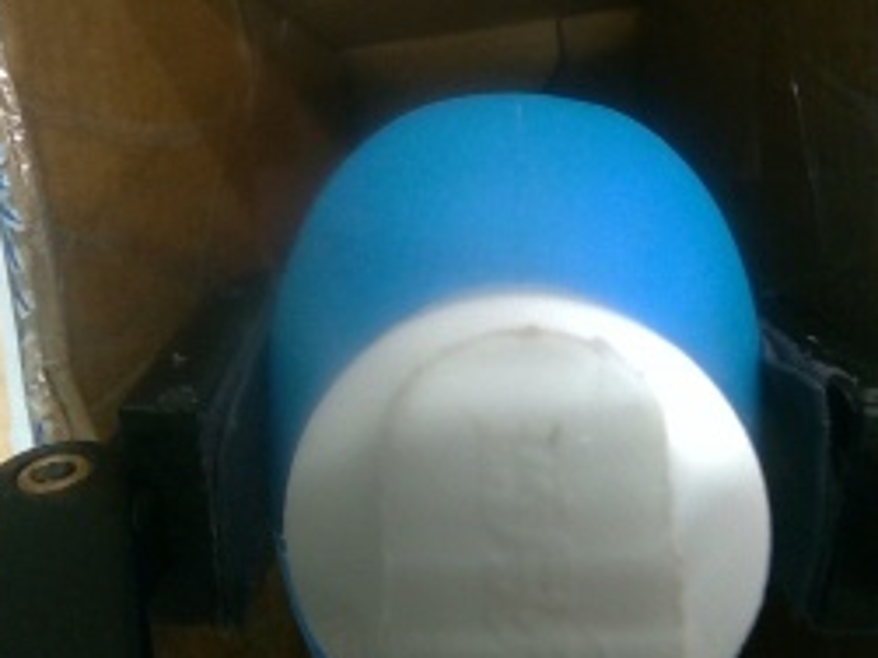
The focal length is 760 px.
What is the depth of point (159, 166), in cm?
11.5
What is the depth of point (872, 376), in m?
0.070
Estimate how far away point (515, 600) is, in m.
0.062
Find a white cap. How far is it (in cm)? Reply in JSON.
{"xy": [526, 530], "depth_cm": 6.3}
